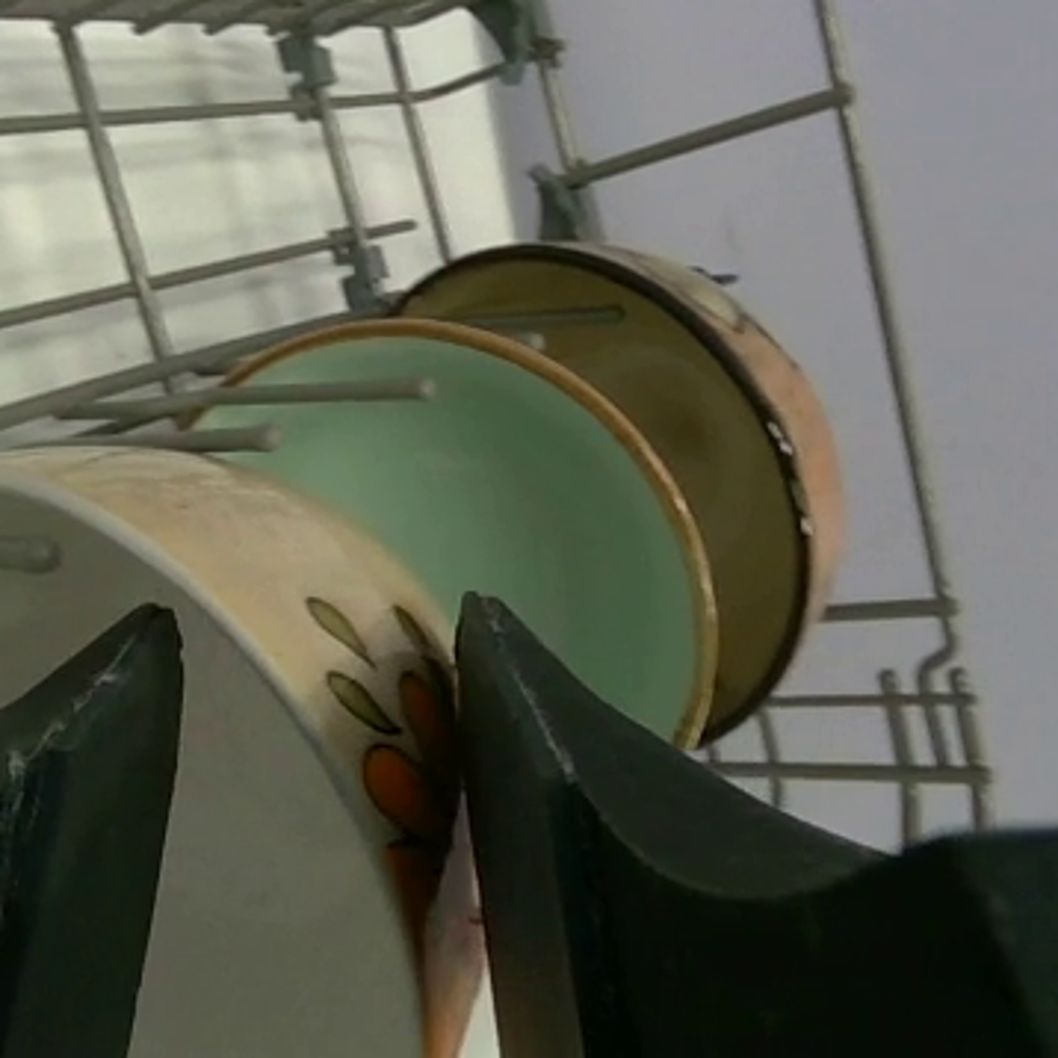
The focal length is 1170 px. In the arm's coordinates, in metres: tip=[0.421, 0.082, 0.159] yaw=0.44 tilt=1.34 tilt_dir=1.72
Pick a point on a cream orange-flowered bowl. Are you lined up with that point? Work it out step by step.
Cream orange-flowered bowl: pixel (267, 571)
Where the gripper would land if lowered straight down: (319, 626)
Error right in the image: about -0.012 m
Error up in the image: about 0.005 m
Image right, in the arm's axes = (cos(yaw), sin(yaw)) = (cos(0.44), sin(0.44)) = (0.905, 0.426)
Image up, in the arm's axes = (-sin(yaw), cos(yaw)) = (-0.426, 0.905)
Move = error right * image right + error up * image up = -0.012 * (0.905, 0.426) + 0.005 * (-0.426, 0.905) = (-0.013, -0.001) m
Goal = tip + move = (0.421, 0.082) + (-0.013, -0.001) = (0.408, 0.081) m
Length of the move = sqrt((-0.013)^2 + (-0.001)^2) = 0.013 m
Lined up (within 0.02 m)? 0.013 < 0.02, so yes
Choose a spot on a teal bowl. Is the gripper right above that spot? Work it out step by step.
Teal bowl: pixel (518, 497)
Where the gripper would land if lowered straight down: (319, 626)
Error right in the image: about 0.088 m
Error up in the image: about 0.044 m
Image right, in the arm's axes = (cos(yaw), sin(yaw)) = (cos(0.44), sin(0.44)) = (0.905, 0.426)
Image up, in the arm's axes = (-sin(yaw), cos(yaw)) = (-0.426, 0.905)
Move = error right * image right + error up * image up = 0.088 * (0.905, 0.426) + 0.044 * (-0.426, 0.905) = (0.061, 0.077) m
Goal = tip + move = (0.421, 0.082) + (0.061, 0.077) = (0.482, 0.159) m
Length of the move = sqrt(0.061^2 + 0.077^2) = 0.098 m
Lined up (within 0.02 m)? 0.098 >= 0.02, so no
